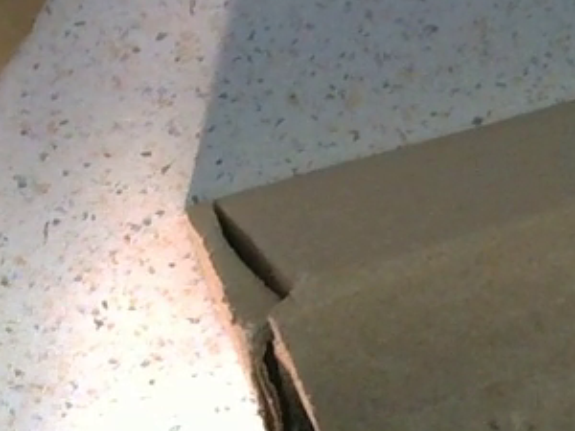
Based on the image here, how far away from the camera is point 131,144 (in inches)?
9.75

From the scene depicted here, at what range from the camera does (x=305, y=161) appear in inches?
10.16

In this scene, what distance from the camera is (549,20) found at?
0.27 m

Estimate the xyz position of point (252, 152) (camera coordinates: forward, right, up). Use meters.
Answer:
(0.255, -0.011, 0.021)

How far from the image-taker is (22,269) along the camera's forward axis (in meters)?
0.25

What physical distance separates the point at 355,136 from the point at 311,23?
0.04 m

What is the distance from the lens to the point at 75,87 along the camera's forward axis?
24.2 centimetres

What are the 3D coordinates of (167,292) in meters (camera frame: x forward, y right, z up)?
(0.258, -0.040, -0.026)

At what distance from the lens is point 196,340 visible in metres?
0.26

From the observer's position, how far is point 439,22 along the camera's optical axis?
258 millimetres

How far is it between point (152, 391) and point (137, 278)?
0.135ft

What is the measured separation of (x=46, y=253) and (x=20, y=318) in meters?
0.02

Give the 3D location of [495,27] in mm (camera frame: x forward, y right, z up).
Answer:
(262, 74, 66)

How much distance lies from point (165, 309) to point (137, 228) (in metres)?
0.03

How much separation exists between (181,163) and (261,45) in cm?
4.7

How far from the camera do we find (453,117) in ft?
0.87

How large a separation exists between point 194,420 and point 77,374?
4.4cm

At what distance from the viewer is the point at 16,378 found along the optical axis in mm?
254
